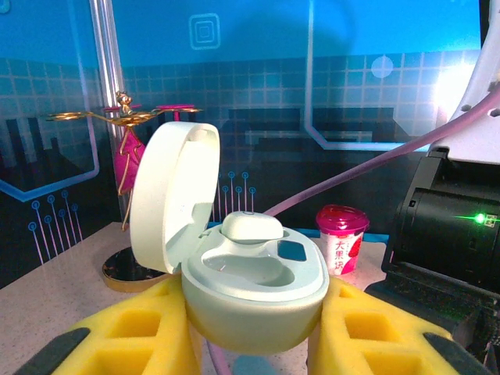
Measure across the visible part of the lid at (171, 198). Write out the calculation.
Real size ≈ 3.7 cm
Edge pixels: (154, 269), (191, 123)
Apparent size = sqrt((191 - 154)^2 + (269 - 123)^2) = 151 px
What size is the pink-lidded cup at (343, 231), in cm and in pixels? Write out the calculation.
Real size ≈ 12.4 cm
Edge pixels: (340, 205), (349, 272)
Apparent size = sqrt((349 - 340)^2 + (272 - 205)^2) = 68 px
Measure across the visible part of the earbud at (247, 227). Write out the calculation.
Real size ≈ 2.0 cm
Edge pixels: (222, 225), (283, 232)
Apparent size = sqrt((283 - 222)^2 + (232 - 225)^2) = 61 px
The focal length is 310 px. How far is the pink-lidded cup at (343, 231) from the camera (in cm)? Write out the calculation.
Distance = focal length * real size / apparent size = 310 * 12.4 / 68 = 56.5 cm
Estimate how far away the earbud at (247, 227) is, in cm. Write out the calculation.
Distance = focal length * real size / apparent size = 310 * 2.0 / 61 = 10.2 cm
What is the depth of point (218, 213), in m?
0.835
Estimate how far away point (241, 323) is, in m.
0.066
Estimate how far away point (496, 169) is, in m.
0.176
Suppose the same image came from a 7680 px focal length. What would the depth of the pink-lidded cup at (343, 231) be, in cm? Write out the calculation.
Distance = focal length * real size / apparent size = 7680 * 12.4 / 68 = 1400.5 cm
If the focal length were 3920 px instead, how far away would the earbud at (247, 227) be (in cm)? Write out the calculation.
Distance = focal length * real size / apparent size = 3920 * 2.0 / 61 = 128.5 cm
